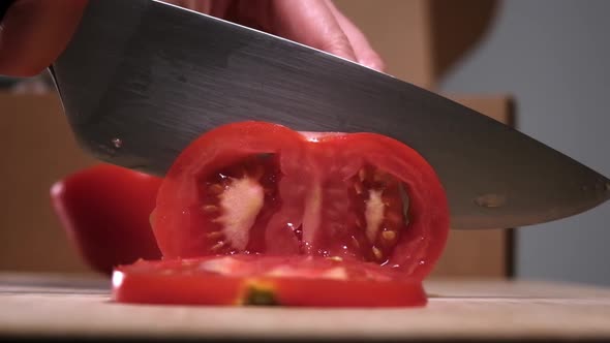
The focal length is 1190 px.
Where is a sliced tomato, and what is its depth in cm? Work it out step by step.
Position in the image: (265, 283)
Edges: (113, 280), (423, 289)
Size in the image = sqrt((423 - 113)**2 + (289 - 280)**2) = 310 px
Actual size ~ 7.4 cm
Depth = focal length * actual size / size in the image = 1190 * 7.4 / 310 = 28.4 cm
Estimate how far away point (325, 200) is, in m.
0.328
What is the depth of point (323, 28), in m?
0.383
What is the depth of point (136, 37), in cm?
36.2
